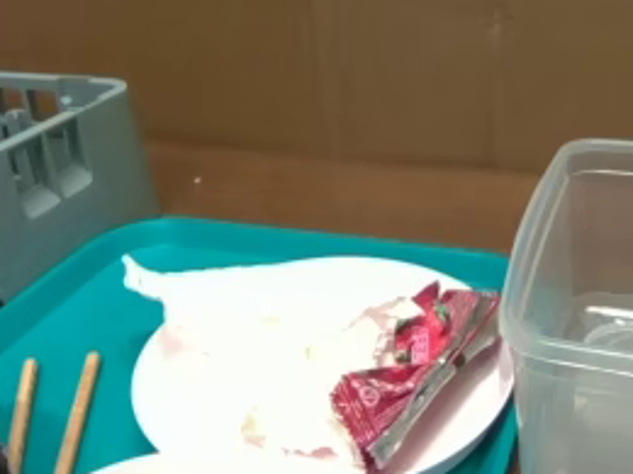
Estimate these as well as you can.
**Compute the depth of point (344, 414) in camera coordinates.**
33.6 cm

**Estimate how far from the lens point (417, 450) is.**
34.3 cm

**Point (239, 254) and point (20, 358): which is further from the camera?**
point (239, 254)

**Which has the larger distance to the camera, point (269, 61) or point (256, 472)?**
point (269, 61)

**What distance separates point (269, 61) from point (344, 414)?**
40.6 cm

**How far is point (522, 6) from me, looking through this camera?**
56.5 cm

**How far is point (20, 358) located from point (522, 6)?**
40.8 cm

